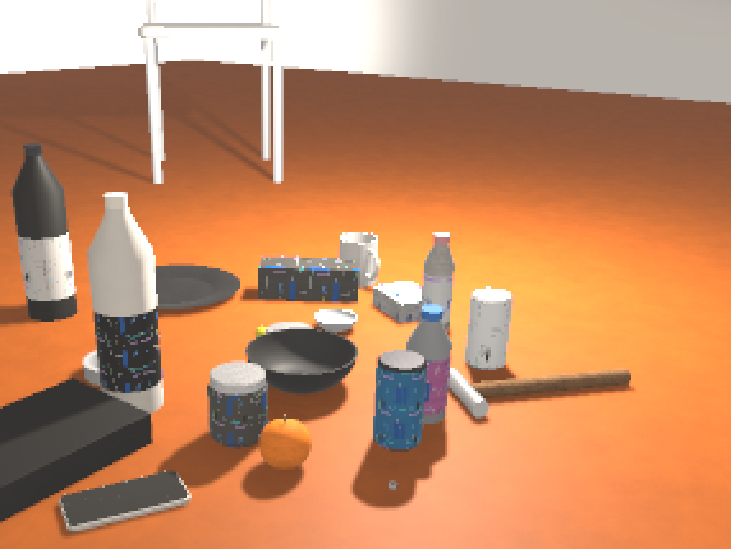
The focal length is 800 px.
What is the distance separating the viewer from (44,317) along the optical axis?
4.640ft

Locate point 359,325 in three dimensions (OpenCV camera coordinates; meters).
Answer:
(-0.015, 0.097, 1.460)

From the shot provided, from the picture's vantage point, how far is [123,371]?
107.5 centimetres

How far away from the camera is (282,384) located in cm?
114.6

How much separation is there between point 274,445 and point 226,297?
0.61m

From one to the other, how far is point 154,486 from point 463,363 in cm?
58.1

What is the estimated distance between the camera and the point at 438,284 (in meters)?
1.42

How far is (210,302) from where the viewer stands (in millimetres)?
1501

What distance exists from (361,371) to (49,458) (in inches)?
20.61

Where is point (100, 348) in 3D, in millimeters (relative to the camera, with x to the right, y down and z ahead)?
(-368, 104, 1075)

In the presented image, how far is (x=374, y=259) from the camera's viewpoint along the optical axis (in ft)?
5.31

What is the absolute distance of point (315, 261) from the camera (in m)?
1.59

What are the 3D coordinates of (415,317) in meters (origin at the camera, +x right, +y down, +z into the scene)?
(0.089, 0.085, 1.489)

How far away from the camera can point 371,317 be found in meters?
1.50

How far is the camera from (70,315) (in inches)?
56.68
